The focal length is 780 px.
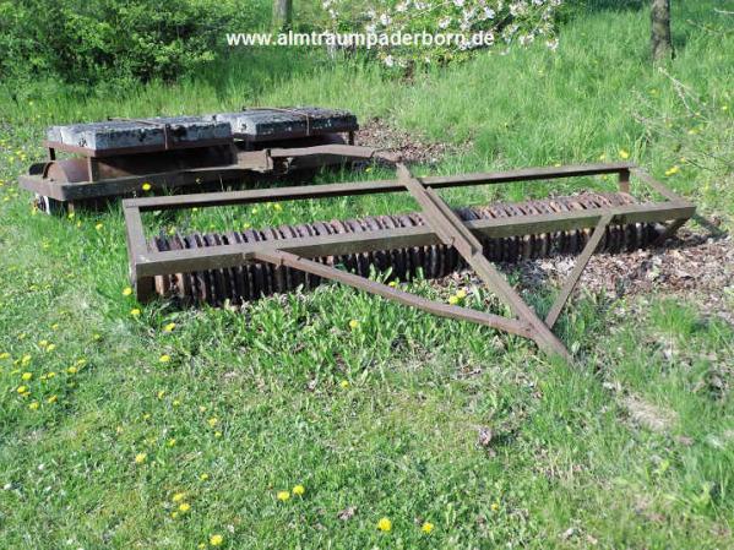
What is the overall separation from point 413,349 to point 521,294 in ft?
2.44

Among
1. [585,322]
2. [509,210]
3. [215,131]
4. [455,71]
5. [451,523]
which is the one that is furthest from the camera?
[455,71]

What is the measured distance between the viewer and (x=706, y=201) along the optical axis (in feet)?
16.3

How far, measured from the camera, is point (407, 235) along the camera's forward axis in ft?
13.1

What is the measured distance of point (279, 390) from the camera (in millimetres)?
3420

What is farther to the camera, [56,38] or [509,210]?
[56,38]

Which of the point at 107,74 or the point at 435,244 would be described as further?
the point at 107,74

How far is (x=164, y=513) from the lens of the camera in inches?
109

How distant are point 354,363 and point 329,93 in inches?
229

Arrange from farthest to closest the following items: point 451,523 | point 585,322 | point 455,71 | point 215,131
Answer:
1. point 455,71
2. point 215,131
3. point 585,322
4. point 451,523

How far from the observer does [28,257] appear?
195 inches

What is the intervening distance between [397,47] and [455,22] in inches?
31.1

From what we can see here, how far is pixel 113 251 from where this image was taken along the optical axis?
468cm

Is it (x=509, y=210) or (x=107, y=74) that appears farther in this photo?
(x=107, y=74)

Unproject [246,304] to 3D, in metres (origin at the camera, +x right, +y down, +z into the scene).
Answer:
(-0.61, 0.15, 4.00)

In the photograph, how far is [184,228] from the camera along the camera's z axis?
5023 mm

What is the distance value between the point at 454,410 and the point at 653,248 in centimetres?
203

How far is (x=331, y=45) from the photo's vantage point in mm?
10039

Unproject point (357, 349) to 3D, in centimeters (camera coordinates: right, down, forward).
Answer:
(-5, 35, 367)

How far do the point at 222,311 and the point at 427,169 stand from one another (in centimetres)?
276

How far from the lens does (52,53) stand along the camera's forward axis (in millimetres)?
8825

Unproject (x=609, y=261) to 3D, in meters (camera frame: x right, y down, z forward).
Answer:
(1.37, -0.08, 4.43)

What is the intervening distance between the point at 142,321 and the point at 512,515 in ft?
6.87
